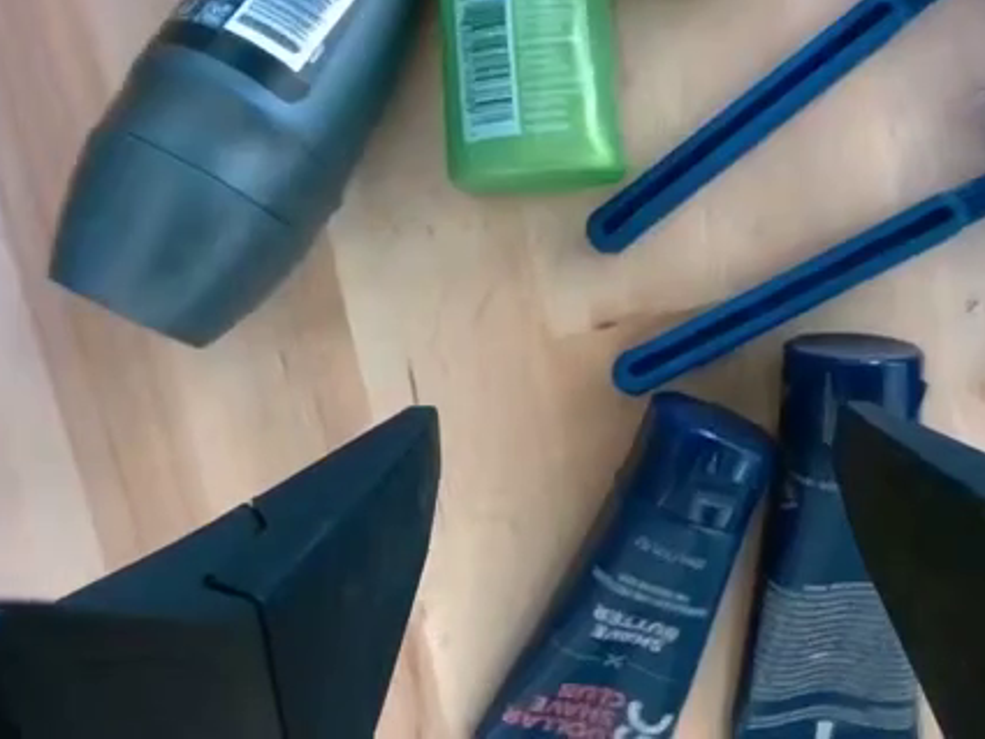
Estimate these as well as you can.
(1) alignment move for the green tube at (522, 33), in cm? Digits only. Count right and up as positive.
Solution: [-2.3, 5.6]
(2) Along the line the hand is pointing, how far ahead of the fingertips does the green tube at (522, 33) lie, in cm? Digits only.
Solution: 6.4
